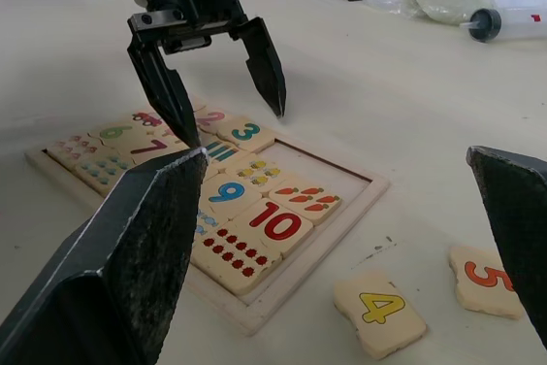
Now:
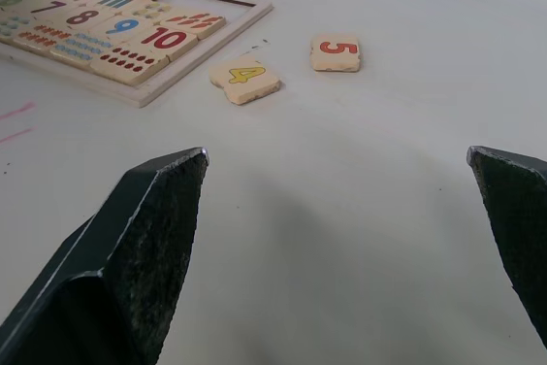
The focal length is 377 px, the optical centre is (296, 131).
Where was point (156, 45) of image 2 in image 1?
[267, 232]
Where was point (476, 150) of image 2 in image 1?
on the gripper
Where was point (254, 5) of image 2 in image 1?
[371, 180]
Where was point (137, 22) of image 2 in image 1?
[243, 189]
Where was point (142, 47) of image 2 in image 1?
[251, 232]
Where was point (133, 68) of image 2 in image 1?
[242, 269]
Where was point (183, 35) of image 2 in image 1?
[297, 220]
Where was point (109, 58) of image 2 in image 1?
[213, 245]
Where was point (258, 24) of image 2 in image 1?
[379, 212]
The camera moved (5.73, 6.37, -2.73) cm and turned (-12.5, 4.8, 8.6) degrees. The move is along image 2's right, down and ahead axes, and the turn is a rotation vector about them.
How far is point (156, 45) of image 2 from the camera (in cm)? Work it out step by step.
In image 1: (267, 232)
Lens distortion: small
Corrected for the turn = (267, 232) rotated by (12.5, -4.8, -8.6) degrees = (246, 154)
Shift in y = 154 - 45 = 109 px
Pixels from centre = 154 - 131 = 23 px
Depth = (focal length * move down - pixels from centre * move ahead) / shift = (377 * 6.37 - 23 * (-2.73)) / 109 = (2401.49 - (-62.79)) / 109 = 2464.28 / 109 = 22.6 cm
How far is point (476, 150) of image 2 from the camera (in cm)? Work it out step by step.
In image 1: it moves with the camera, so can't triangulate
Estimated depth ~ 9.5 cm
